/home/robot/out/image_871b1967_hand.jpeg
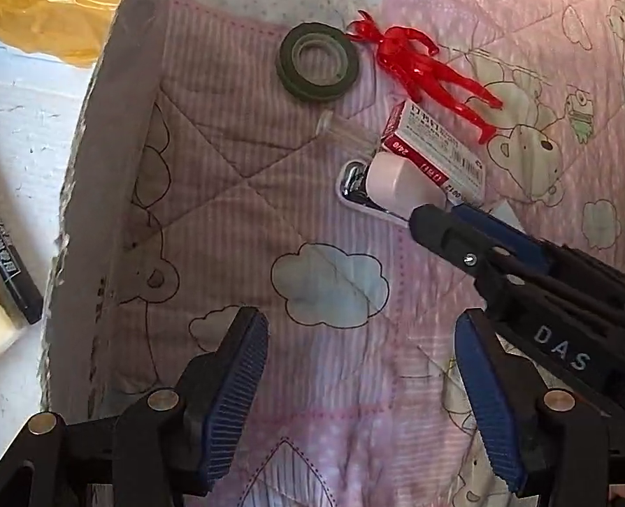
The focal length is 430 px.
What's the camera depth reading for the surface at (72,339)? roughly 99 millimetres
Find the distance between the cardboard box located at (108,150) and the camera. roughly 105 millimetres
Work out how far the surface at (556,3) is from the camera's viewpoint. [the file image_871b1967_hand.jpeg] roughly 307 millimetres
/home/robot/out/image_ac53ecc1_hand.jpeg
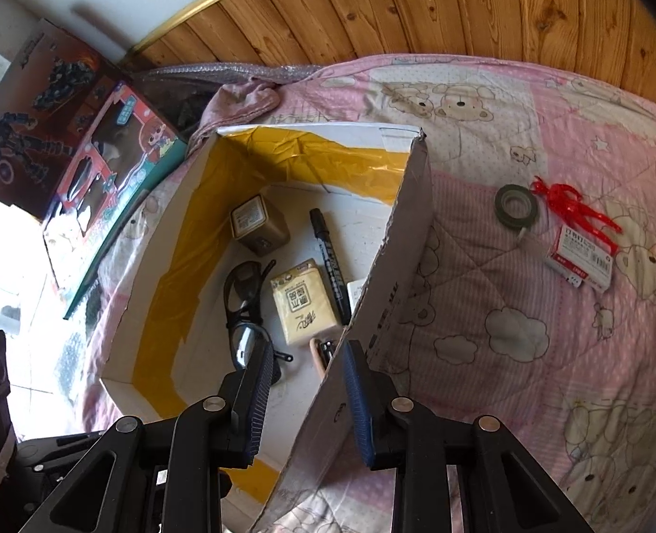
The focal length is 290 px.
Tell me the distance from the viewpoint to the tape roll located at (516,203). roughly 249 millimetres
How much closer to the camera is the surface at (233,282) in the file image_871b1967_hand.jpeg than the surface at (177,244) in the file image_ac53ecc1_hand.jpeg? 72 millimetres
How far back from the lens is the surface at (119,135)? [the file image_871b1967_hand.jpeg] roughly 113 millimetres
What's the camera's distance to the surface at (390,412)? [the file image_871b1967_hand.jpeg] roughly 239 millimetres
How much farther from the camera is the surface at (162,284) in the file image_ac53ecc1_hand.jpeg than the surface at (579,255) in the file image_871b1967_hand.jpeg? 77 millimetres
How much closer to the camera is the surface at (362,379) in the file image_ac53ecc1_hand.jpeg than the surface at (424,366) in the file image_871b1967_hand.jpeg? 155 millimetres
